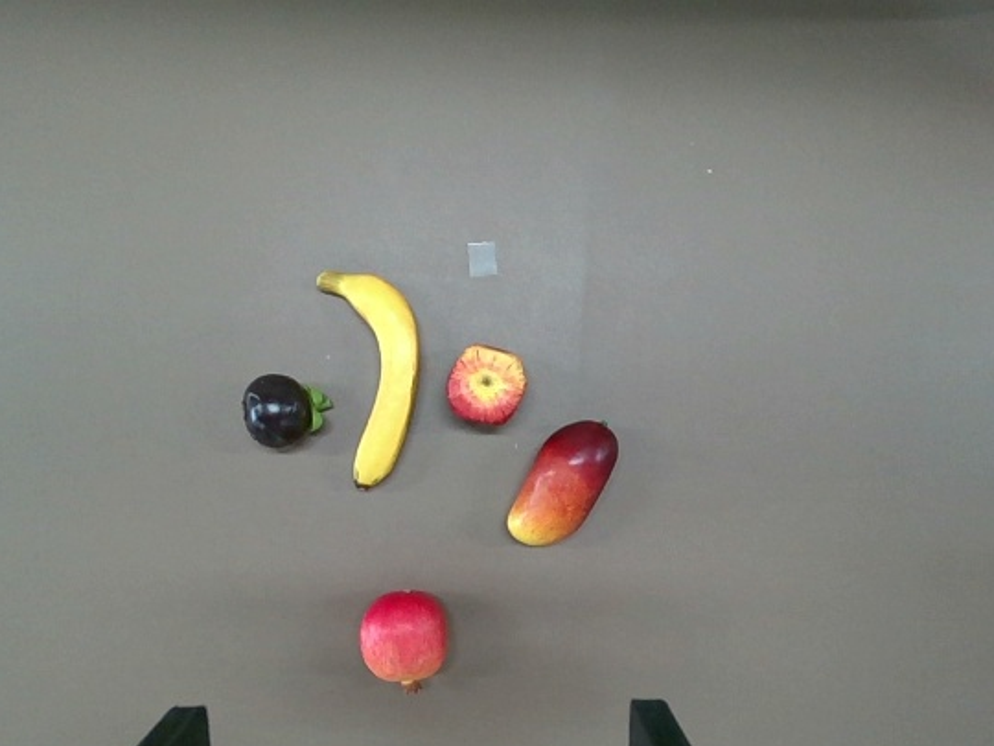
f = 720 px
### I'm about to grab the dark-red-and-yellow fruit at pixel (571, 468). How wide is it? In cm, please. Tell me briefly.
6.1cm wide.

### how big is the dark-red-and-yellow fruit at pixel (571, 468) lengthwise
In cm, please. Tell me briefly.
About 11.5cm.

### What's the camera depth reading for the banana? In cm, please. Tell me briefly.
60.8cm from the camera.

